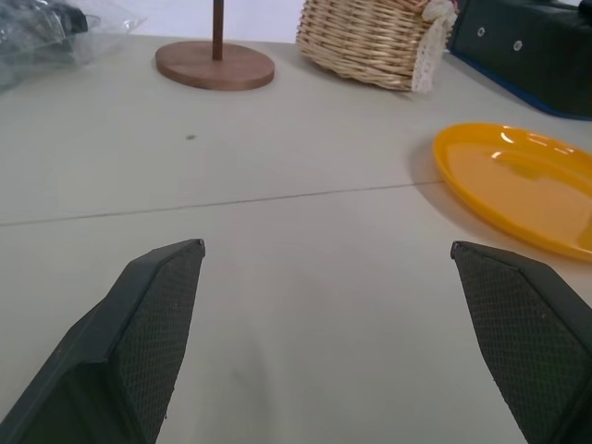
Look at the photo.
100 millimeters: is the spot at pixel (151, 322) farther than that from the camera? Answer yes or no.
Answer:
no
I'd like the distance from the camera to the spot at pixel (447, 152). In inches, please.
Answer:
13.4 inches
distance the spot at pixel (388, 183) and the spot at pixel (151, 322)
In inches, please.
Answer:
10.0 inches
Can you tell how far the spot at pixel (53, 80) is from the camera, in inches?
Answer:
14.0 inches
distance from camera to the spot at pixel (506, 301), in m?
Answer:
0.077 meters
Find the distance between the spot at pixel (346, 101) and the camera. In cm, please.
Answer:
42.1 centimeters
